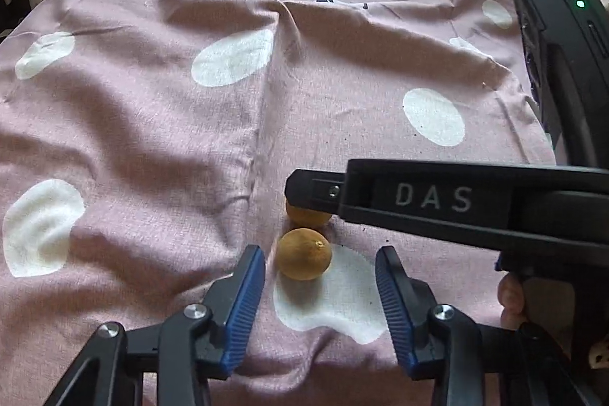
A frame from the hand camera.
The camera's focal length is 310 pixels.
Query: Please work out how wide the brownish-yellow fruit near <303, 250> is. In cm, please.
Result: 2.6
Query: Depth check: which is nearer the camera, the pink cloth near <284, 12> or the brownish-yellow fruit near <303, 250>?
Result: brownish-yellow fruit
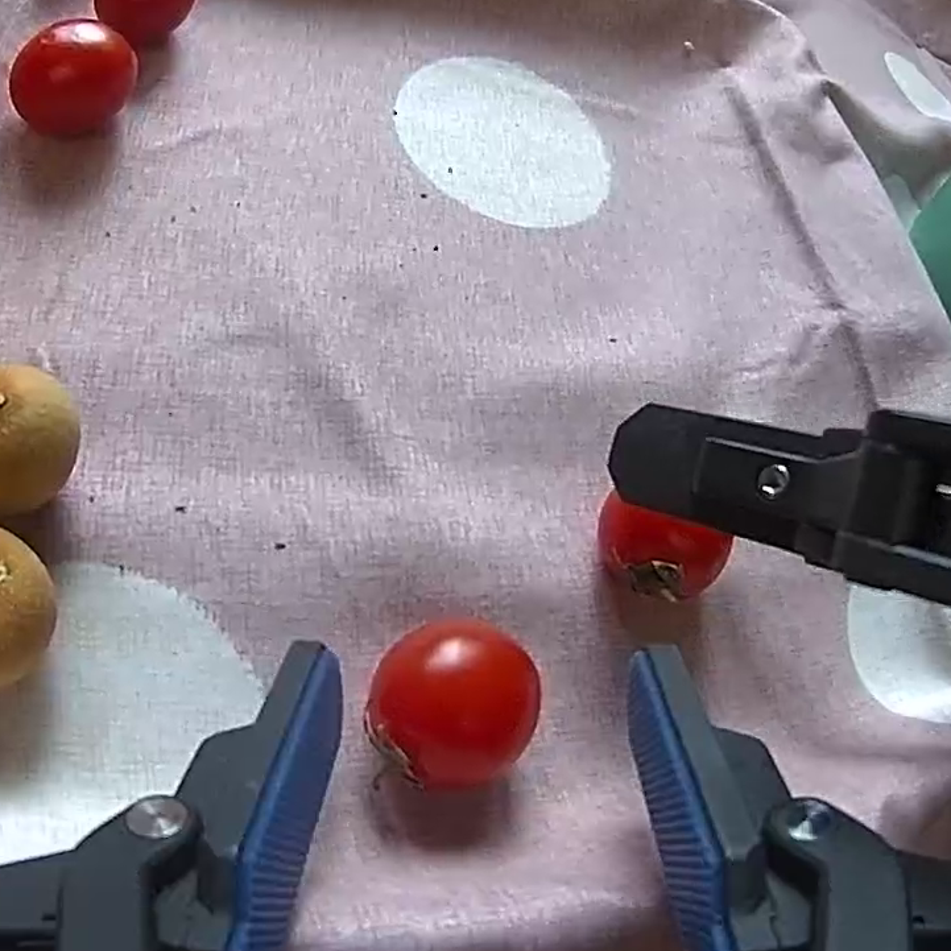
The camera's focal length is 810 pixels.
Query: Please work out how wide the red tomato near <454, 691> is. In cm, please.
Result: 2.6
